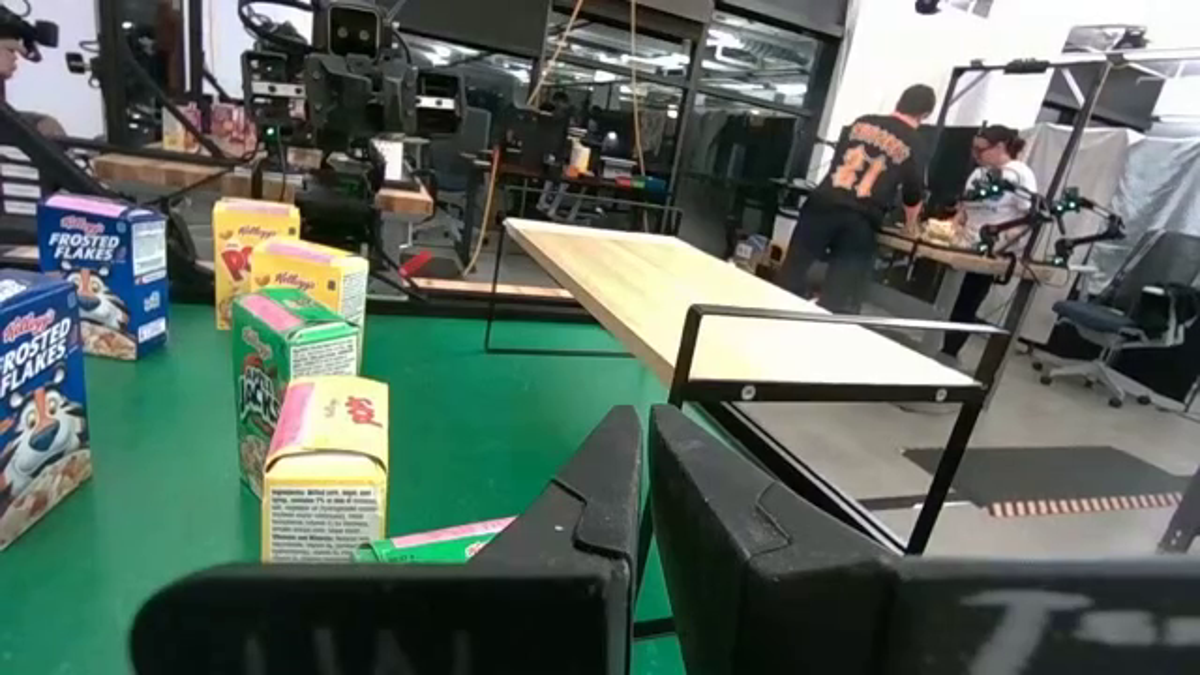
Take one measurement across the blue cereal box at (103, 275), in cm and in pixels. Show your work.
Physical size ≈ 12.6 cm
Opposite edges: (100, 199), (108, 354)
Apparent size = √((108 - 100)² + (354 - 199)²) = 155 px
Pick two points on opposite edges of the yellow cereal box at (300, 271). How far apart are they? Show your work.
Physical size ≈ 8.3 cm
Opposite edges: (253, 254), (364, 294)
Apparent size = √((364 - 253)² + (294 - 254)²) = 118 px
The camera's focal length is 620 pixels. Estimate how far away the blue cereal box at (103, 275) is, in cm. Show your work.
Depth = focal length × physical size / apparent size = 620 × 12.6 / 155 = 50.4 cm
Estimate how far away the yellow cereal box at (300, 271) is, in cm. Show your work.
Depth = focal length × physical size / apparent size = 620 × 8.3 / 118 = 43.6 cm
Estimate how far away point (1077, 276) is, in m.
3.826
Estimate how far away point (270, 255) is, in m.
0.450
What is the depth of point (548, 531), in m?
0.065
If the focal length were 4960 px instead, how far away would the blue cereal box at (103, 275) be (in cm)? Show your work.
Depth = focal length × physical size / apparent size = 4960 × 12.6 / 155 = 403.2 cm
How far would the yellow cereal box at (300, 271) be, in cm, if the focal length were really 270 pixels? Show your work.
Depth = focal length × physical size / apparent size = 270 × 8.3 / 118 = 19.0 cm
